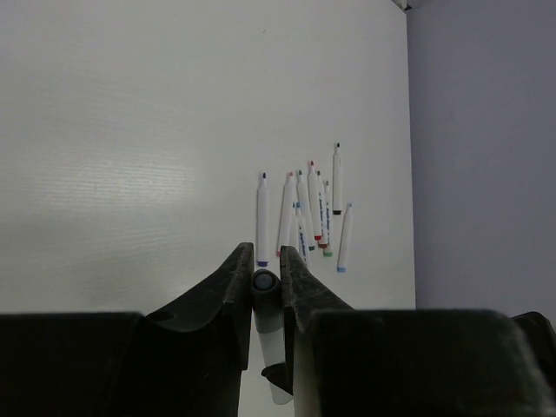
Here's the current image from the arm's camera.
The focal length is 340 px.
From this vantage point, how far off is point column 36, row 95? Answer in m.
The range from the camera to point column 36, row 95 is 0.244 m.
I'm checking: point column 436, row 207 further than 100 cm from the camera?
nope
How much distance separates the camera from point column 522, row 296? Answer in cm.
Point column 522, row 296 lies at roughly 66.3 cm from the camera.
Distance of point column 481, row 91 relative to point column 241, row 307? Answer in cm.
Point column 241, row 307 and point column 481, row 91 are 78.5 cm apart.
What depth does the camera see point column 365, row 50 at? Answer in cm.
From the viewpoint of this photo, point column 365, row 50 is 60.6 cm away.
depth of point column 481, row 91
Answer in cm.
Relative to the camera, point column 481, row 91 sits at a depth of 69.3 cm.
